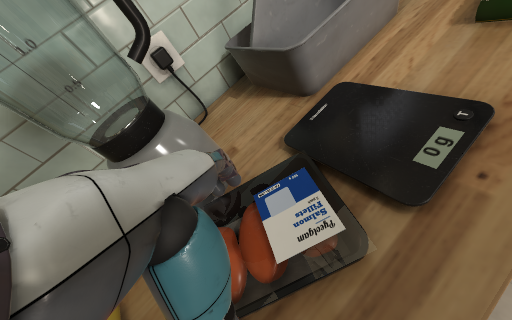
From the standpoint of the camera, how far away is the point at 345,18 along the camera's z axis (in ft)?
1.258

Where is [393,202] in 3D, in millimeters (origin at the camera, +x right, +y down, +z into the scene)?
(161, 50, 248)

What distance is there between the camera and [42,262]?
5.1cm

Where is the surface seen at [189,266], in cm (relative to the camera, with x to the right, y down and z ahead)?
(-2.8, 4.4, 8.8)

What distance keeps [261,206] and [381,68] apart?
1.149ft

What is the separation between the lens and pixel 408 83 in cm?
34.7

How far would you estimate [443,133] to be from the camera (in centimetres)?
25.3

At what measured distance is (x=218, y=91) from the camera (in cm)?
61.7

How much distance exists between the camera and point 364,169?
269 mm

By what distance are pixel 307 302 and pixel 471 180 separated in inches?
8.65

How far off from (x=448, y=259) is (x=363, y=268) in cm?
7.4

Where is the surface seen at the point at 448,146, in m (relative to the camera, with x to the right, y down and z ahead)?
(0.220, -0.015, 0.241)

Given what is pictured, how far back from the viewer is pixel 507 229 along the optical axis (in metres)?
0.193

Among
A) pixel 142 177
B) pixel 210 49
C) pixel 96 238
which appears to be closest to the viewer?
pixel 96 238

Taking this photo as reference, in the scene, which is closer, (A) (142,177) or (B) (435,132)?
(A) (142,177)

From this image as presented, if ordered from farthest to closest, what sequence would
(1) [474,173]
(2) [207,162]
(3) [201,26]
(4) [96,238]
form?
(3) [201,26], (1) [474,173], (2) [207,162], (4) [96,238]

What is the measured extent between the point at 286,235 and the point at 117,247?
190 mm

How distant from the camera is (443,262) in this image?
198mm

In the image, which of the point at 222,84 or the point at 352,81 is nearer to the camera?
the point at 352,81

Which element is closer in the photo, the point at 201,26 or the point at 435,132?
the point at 435,132

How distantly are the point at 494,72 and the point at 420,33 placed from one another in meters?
0.171

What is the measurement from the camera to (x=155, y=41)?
1.560 ft
